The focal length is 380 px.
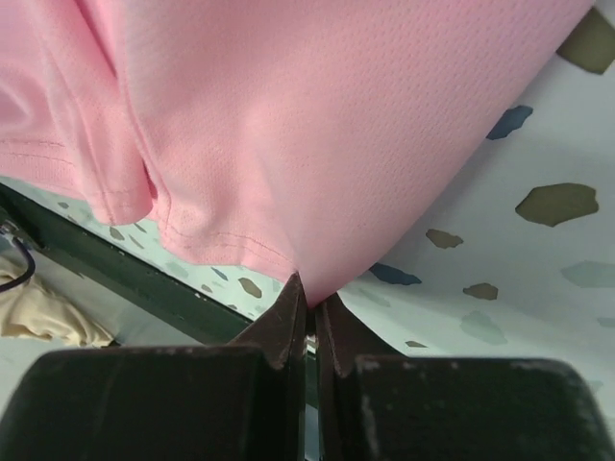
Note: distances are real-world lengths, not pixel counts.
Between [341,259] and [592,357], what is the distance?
84 millimetres

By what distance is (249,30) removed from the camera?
84 mm

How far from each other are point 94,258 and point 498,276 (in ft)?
1.03

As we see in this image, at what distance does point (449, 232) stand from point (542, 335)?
51 mm

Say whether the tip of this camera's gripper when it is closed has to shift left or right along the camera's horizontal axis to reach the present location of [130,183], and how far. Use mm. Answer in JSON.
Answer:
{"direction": "left", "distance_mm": 70}

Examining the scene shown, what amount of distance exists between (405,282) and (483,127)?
7.0cm

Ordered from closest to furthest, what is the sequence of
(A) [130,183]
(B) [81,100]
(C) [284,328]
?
1. (C) [284,328]
2. (B) [81,100]
3. (A) [130,183]

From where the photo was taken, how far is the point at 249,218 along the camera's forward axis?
0.14 m

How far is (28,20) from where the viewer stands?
0.12 meters

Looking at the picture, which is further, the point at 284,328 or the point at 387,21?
the point at 284,328

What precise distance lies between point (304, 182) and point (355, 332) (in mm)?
42

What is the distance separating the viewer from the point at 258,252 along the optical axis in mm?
144

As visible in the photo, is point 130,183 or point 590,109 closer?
point 590,109

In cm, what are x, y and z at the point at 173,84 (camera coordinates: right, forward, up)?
(-3.8, 9.9, 4.0)

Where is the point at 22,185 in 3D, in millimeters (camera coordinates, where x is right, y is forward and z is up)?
(-213, 272, 37)

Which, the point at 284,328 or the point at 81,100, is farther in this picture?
the point at 81,100

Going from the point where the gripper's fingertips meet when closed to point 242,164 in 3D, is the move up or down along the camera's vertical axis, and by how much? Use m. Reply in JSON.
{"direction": "up", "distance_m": 0.040}

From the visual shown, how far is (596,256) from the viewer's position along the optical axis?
0.292 ft

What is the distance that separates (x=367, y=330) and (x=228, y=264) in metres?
0.08

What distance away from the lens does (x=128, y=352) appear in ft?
0.11

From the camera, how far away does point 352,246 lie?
10.9cm

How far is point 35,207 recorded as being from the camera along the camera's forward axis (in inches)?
11.54

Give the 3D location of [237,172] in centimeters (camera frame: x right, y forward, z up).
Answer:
(-2.5, 12.0, 2.0)

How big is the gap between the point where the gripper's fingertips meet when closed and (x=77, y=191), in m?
0.11

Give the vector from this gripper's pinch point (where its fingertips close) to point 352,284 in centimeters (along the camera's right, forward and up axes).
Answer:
(1.6, 0.4, -0.2)

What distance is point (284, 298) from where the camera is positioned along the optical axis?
0.12 metres

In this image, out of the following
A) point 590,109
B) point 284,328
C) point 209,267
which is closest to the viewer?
point 590,109
